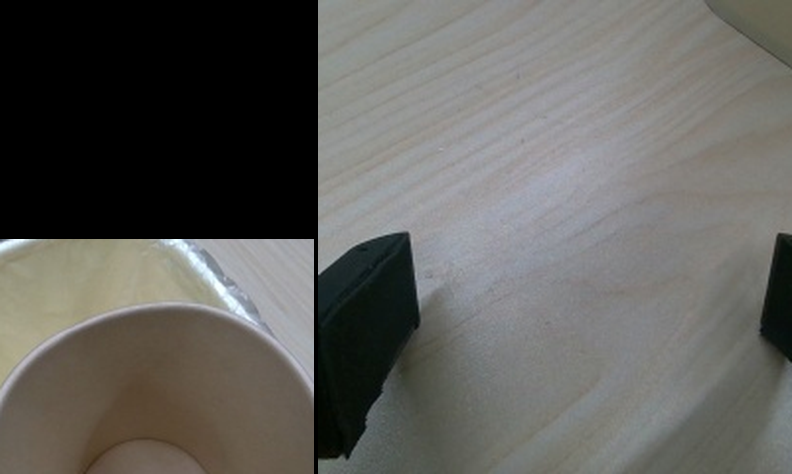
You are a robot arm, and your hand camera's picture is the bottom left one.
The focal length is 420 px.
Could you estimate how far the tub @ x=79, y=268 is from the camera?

It's about 29.9 cm away.

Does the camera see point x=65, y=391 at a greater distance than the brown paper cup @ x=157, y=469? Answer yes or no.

No.

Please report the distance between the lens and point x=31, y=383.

Somewhere near 8.4 cm.

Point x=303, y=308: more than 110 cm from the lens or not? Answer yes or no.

No.

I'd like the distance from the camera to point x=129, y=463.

Roughly 14.7 cm.

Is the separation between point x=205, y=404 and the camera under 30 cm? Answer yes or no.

Yes.

